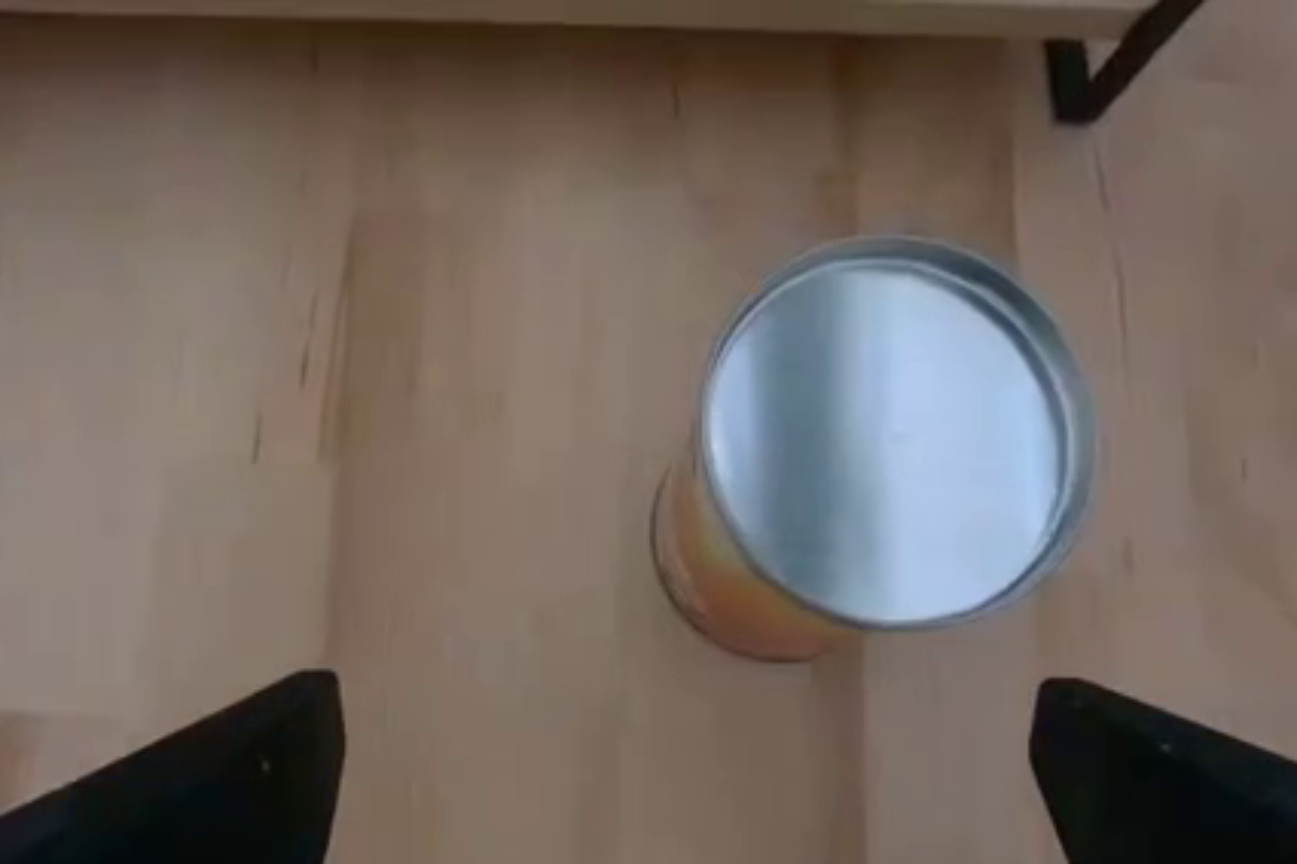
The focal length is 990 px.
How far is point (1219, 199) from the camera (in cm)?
28.2
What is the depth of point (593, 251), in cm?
27.0
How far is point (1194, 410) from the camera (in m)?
0.271
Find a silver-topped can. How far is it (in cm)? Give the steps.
Pixel: (889, 444)
Edges: (815, 248), (908, 627)
Size in pixels = sqrt((908 - 815)**2 + (627 - 248)**2) = 390 px
True size ~ 6.7 cm
Distance from the camera = focal length * true size / size in pixels = 990 * 6.7 / 390 = 17.0 cm
